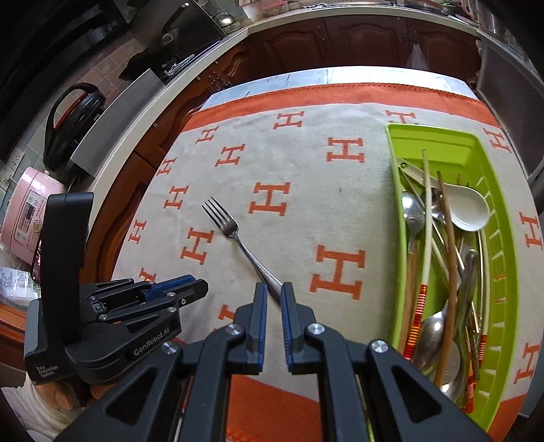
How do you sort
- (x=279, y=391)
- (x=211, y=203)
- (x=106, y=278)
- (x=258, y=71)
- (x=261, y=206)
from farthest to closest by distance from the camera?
(x=258, y=71) → (x=106, y=278) → (x=211, y=203) → (x=261, y=206) → (x=279, y=391)

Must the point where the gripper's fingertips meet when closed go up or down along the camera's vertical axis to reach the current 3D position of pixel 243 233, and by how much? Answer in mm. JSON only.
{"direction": "up", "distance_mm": 38}

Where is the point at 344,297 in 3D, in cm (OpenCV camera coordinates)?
(6.1, 5.4, 16.5)

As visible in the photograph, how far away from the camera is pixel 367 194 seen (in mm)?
194

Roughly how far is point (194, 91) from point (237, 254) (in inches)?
23.17

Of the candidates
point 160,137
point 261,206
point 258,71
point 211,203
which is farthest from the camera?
point 258,71

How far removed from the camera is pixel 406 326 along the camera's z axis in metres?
0.117

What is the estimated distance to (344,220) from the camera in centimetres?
19.3

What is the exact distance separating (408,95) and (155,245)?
478mm

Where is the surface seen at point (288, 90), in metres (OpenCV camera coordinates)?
(0.030, -0.279, 0.332)

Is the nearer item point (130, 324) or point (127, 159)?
point (130, 324)

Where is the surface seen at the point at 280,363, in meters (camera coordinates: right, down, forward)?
(0.007, 0.115, 0.159)

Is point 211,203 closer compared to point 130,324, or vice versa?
point 130,324

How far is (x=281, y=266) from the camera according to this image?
0.199 meters

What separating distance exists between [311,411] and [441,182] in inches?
9.47

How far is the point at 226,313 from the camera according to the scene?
0.652 feet

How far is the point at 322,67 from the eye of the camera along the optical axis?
2.394ft

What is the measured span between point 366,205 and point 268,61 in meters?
1.016

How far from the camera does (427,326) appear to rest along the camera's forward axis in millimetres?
109

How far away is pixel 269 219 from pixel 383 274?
0.426 ft

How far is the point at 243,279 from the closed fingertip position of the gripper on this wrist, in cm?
8.5

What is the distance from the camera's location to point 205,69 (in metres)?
0.506

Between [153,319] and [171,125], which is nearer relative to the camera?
[153,319]

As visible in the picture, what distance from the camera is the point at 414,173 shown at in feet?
0.564

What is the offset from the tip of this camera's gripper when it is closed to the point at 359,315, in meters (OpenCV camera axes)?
(0.071, 0.031, 0.025)

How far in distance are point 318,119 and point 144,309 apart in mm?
309

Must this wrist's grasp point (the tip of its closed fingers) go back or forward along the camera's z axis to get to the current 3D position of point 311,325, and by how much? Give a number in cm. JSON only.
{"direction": "back", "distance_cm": 5.1}
